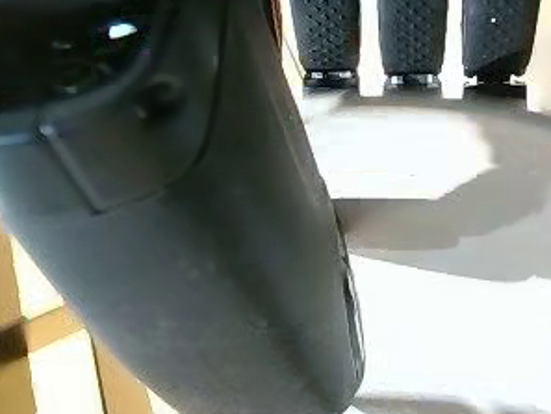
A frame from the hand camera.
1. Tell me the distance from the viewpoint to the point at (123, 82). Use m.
Approximately 0.048 m.
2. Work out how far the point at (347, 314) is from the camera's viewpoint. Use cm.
Approximately 9.6 cm.
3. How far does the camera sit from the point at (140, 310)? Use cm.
Approximately 6.8 cm.
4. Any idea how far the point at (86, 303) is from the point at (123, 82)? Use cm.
Approximately 3.0 cm.
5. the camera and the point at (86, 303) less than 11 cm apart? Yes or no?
Yes.
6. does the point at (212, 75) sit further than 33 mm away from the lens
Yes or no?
Yes.
